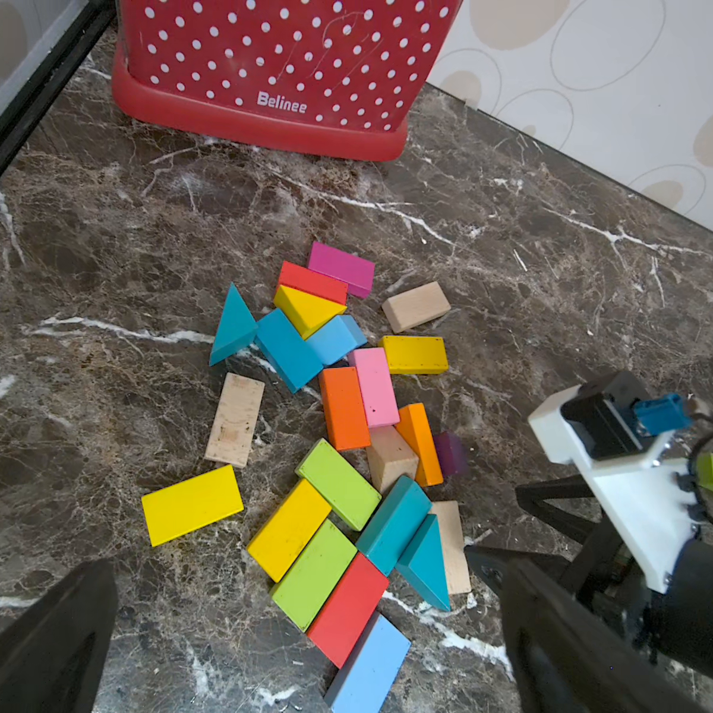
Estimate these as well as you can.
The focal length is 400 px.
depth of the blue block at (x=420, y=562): 27.5 centimetres
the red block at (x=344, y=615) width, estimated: 3.1 centimetres
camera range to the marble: 26.7 centimetres
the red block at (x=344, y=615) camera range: 26.6 centimetres
